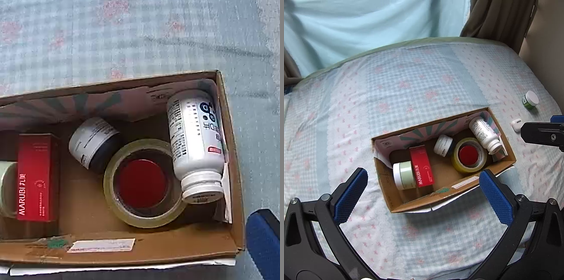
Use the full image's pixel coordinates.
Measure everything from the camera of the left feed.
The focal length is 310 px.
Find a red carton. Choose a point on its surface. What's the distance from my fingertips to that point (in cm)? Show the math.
Where the fingertips would meet: at (113, 209), depth ≈ 12.9 cm
Red carton: at (39, 178), depth ≈ 34.8 cm
Ahead = object depth - fingertip depth = 34.8 - 12.9 = 21.9 cm
Right of the fingertips ≈ -8.4 cm
Down from the fingertips ≈ 2.6 cm
Total distance = √(ahead² + right² + down²) = √(21.9² + (-8.4)² + 2.6²) = 23.6 cm
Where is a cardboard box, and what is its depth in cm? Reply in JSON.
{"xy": [112, 254], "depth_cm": 26.9}
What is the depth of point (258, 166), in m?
0.331
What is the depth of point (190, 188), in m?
0.262
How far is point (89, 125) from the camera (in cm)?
33.7
